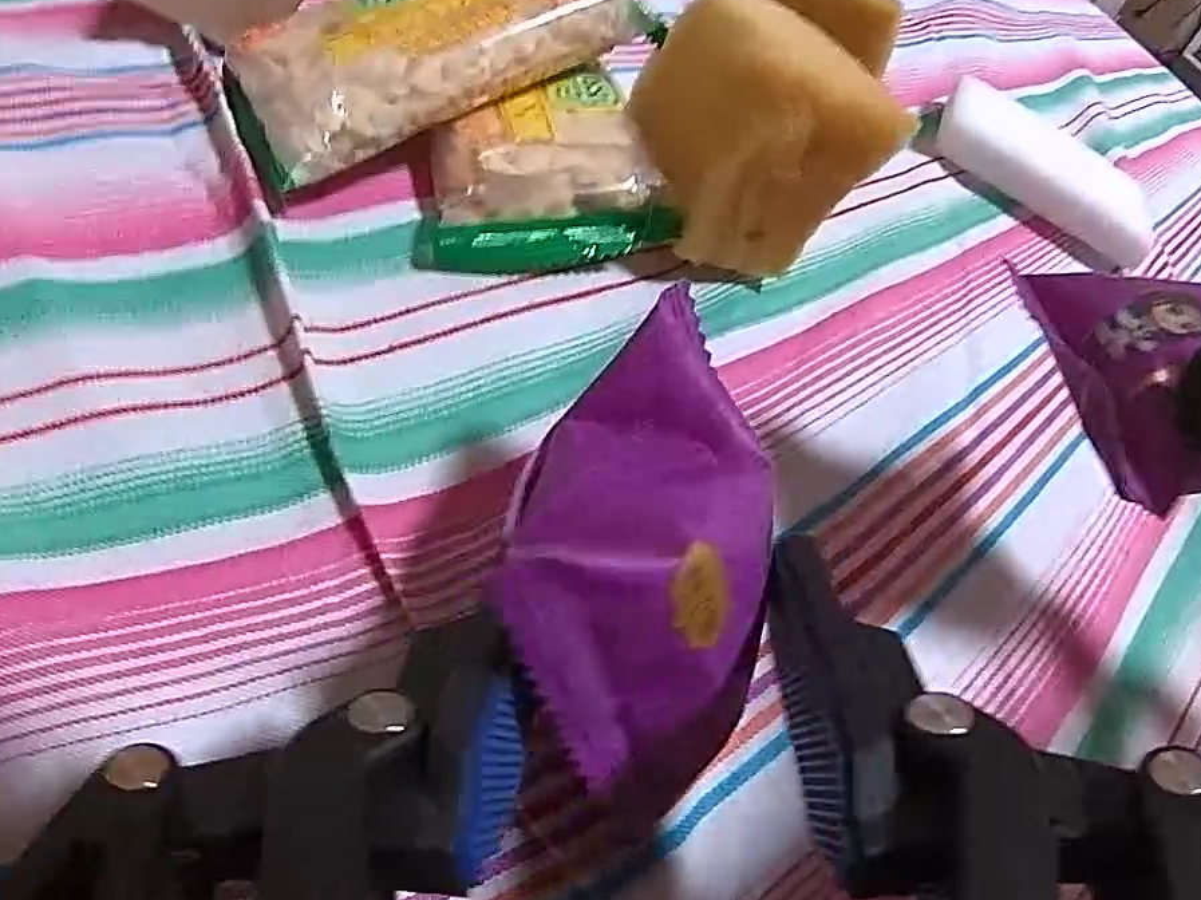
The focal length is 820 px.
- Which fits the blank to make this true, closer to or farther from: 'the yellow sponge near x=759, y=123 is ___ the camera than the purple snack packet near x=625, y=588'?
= farther from
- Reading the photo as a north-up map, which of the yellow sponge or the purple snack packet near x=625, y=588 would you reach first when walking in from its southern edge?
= the purple snack packet
